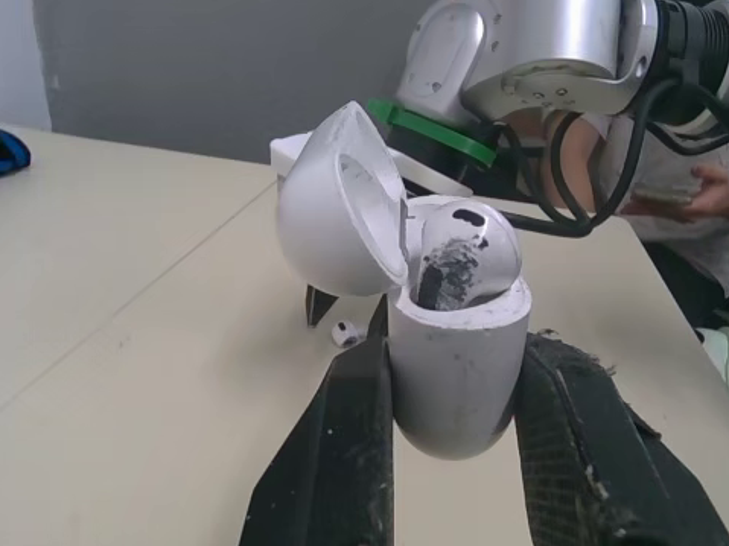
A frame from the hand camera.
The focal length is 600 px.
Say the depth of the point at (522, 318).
7.7 centimetres.
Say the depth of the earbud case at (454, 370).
7.9 centimetres.
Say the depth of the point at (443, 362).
7.8 centimetres.
